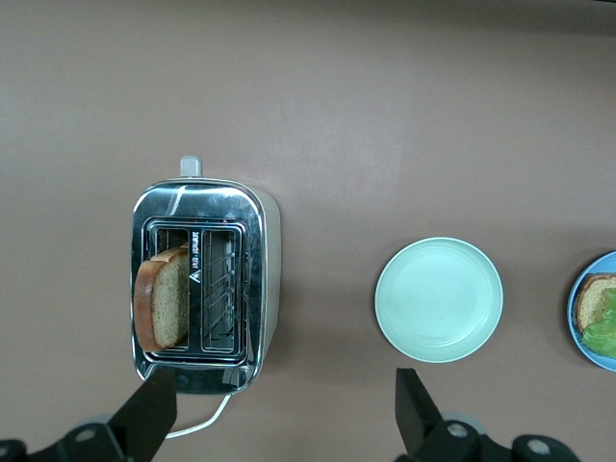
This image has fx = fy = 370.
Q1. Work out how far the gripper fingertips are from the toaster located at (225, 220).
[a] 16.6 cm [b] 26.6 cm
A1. [b]

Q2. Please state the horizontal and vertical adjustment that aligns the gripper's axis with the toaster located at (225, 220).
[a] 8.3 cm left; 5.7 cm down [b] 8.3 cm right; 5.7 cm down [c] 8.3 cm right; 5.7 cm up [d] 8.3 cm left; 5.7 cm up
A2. [d]

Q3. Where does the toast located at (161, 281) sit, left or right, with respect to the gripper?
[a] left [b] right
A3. [a]

